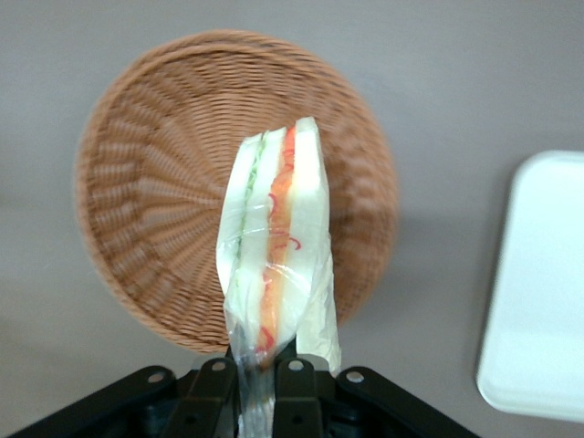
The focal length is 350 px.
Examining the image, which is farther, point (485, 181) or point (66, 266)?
point (66, 266)

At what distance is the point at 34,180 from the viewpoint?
0.39 metres

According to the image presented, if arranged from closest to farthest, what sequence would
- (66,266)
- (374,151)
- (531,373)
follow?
(374,151) < (531,373) < (66,266)

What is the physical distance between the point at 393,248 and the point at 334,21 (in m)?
0.22

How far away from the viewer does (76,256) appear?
1.322 ft

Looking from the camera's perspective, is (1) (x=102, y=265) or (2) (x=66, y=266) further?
(2) (x=66, y=266)

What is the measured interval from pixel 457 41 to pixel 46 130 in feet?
1.39

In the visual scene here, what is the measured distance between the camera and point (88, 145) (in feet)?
1.04

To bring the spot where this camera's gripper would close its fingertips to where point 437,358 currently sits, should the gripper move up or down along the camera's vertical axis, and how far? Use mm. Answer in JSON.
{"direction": "down", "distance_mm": 92}

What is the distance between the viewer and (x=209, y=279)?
372 mm

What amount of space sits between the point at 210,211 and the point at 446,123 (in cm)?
24.4

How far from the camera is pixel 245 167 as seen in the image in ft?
0.62

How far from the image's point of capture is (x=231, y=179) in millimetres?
186

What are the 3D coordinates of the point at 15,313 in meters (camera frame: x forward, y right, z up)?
(0.428, -0.338, -0.109)

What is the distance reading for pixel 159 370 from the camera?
0.363 feet

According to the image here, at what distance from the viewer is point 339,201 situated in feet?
1.11

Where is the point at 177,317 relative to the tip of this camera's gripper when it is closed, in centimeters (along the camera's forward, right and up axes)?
(19.4, -10.6, -4.2)

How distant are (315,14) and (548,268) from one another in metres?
0.33

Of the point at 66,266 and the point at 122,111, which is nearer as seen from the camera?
the point at 122,111

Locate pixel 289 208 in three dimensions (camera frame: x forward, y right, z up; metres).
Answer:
(0.160, -0.002, 0.007)

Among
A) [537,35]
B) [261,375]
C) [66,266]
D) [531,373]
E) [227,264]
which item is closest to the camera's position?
[261,375]

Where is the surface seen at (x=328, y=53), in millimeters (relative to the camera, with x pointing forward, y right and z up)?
(331, 32, 160)

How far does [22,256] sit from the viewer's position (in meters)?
0.41

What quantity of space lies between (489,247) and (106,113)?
380 millimetres

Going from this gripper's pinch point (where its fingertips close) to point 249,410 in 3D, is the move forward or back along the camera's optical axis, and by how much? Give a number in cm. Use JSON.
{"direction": "back", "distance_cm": 4.1}

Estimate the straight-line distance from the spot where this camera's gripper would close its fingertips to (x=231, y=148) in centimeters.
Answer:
22.4

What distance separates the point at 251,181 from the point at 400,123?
21.2 centimetres
